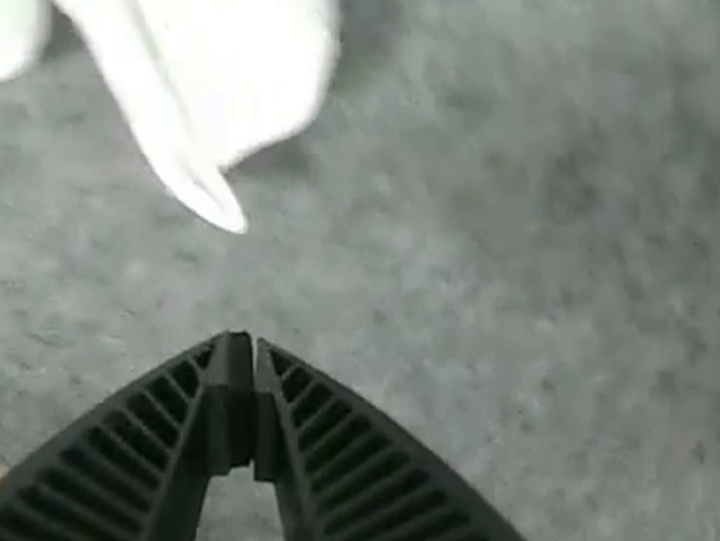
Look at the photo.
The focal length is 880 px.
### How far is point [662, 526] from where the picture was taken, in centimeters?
about 24.3 cm

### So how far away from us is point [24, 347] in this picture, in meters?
about 0.204 m

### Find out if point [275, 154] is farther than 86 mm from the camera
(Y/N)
Y

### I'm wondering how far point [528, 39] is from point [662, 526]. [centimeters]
about 13.5 cm

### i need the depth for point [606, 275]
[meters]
about 0.215 m

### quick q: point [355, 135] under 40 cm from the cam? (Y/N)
Y

